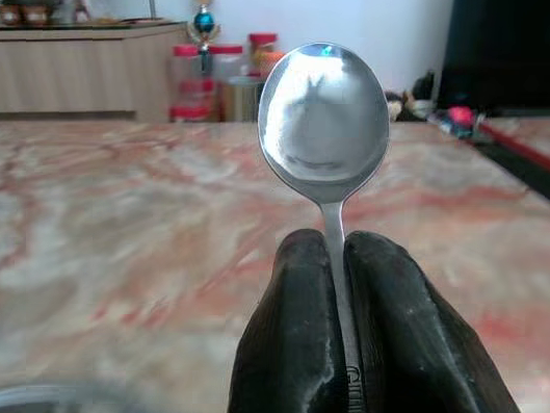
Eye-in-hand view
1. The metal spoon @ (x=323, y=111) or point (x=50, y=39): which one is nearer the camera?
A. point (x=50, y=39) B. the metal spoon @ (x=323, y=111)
B
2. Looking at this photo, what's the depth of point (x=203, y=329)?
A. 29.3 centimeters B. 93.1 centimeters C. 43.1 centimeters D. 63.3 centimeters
A
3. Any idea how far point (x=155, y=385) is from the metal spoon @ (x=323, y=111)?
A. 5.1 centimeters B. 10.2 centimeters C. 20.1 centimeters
C
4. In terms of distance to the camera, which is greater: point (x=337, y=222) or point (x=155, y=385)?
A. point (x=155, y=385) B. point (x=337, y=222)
A
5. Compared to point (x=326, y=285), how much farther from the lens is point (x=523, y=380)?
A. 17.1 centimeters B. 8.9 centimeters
A
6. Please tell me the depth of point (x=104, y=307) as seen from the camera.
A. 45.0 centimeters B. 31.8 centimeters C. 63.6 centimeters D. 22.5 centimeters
B
